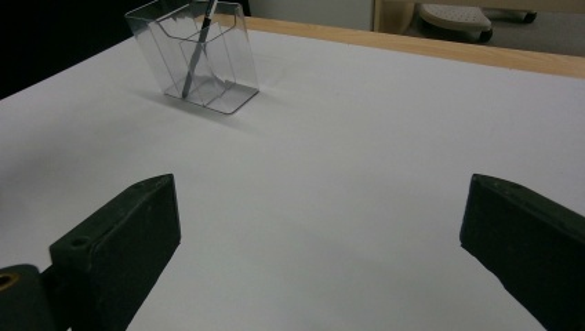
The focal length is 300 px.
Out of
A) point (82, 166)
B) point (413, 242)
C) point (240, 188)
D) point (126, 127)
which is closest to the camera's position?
point (413, 242)

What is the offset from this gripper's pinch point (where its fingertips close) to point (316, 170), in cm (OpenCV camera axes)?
(1.3, -0.2, 15.3)

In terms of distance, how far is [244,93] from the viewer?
0.35m

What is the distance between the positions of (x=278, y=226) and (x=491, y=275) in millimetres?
143

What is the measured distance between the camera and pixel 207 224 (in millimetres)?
239

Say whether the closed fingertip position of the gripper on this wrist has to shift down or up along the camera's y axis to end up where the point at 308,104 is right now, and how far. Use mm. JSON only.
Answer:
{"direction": "up", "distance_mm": 75}

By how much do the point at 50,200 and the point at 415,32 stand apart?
1924 mm

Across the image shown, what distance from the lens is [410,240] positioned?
0.21 metres

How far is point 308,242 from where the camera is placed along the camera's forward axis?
217 mm

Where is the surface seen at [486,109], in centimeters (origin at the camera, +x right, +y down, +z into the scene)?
(19.3, -5.5, 29.5)

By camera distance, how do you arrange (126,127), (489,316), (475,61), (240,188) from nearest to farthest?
(489,316), (240,188), (126,127), (475,61)

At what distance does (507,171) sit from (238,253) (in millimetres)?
220

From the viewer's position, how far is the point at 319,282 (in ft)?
0.64

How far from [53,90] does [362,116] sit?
1.504 ft

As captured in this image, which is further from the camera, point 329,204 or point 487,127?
point 487,127

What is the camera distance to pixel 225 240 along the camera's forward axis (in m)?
0.23

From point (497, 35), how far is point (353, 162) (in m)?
1.83

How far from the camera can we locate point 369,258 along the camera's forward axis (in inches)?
7.96

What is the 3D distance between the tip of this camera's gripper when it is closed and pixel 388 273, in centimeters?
11.6

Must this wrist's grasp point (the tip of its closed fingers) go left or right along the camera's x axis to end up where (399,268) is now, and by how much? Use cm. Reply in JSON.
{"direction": "right", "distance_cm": 6.1}

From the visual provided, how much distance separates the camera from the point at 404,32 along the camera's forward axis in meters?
1.77

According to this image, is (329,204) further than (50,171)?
No

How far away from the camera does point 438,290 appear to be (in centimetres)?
18.2

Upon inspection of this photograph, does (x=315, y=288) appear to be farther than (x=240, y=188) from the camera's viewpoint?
No

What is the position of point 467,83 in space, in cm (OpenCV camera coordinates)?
(19.4, -9.0, 33.0)

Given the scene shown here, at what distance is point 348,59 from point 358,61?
0.01m

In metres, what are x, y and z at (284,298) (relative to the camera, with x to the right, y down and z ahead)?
(-0.005, 0.085, 0.191)
